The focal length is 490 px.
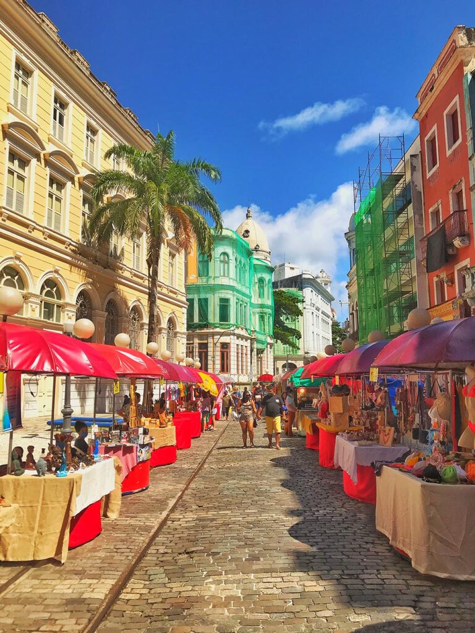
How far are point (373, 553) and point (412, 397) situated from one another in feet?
16.2

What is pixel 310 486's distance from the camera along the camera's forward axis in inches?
362

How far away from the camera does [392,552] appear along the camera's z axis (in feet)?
18.2

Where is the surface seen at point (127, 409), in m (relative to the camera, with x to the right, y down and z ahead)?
(-2.66, 2.24, 11.86)

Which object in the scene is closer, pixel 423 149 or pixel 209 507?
pixel 209 507

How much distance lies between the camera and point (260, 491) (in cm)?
878

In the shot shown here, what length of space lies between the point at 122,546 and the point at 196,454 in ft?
26.5

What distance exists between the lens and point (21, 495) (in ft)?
17.6

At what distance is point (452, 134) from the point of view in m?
18.0

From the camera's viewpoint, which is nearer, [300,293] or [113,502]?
[113,502]

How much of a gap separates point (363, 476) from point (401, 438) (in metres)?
1.11

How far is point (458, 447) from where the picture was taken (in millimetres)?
6230

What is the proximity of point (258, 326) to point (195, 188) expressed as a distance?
121 feet

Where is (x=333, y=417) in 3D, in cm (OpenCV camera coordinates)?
(214, 225, 1095)

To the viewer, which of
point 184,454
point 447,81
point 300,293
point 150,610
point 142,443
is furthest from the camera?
point 300,293

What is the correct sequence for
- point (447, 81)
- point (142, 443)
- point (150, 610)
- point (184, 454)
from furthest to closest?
point (447, 81), point (184, 454), point (142, 443), point (150, 610)

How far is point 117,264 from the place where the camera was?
2353cm

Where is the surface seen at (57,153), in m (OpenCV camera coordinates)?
(-6.95, -6.31, 19.05)

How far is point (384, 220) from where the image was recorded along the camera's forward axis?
84.3 ft

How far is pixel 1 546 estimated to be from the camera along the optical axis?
17.1ft

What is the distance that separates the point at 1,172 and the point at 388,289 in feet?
60.3

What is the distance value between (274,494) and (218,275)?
129 feet

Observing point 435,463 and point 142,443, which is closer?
point 435,463
